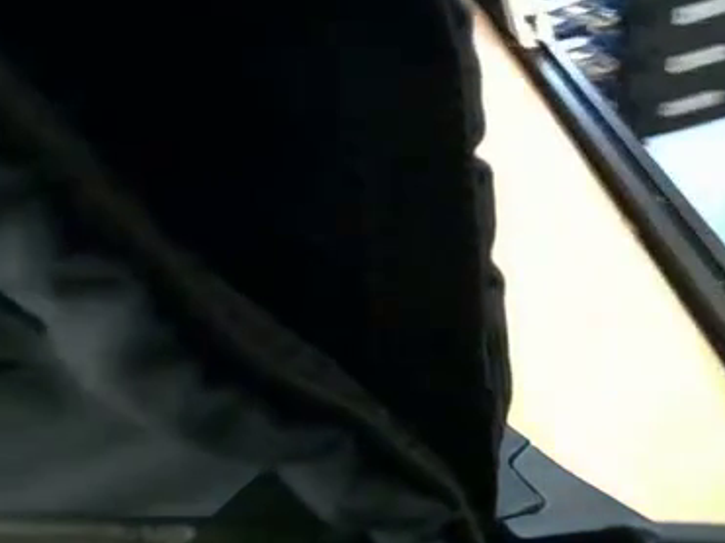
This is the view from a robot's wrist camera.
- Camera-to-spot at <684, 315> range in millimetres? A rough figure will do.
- 257 millimetres
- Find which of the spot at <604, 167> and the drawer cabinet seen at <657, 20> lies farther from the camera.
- The drawer cabinet seen at <657, 20>
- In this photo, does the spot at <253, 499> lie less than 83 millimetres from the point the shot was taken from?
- Yes
